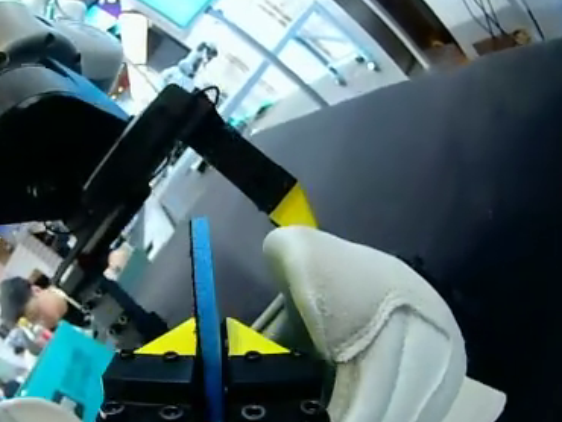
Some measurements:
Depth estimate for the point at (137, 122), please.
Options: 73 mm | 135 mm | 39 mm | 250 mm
135 mm
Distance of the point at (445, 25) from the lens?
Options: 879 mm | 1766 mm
879 mm
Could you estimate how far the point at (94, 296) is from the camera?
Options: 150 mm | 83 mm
150 mm
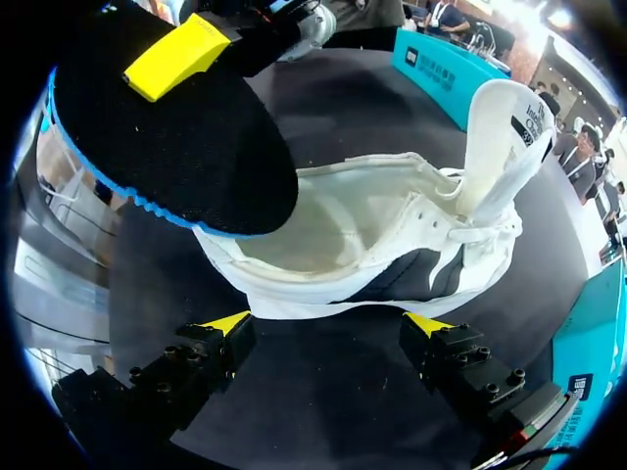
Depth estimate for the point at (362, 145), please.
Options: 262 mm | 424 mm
262 mm
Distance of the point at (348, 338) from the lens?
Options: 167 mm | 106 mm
167 mm
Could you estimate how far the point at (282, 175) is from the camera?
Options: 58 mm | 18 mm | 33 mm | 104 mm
104 mm
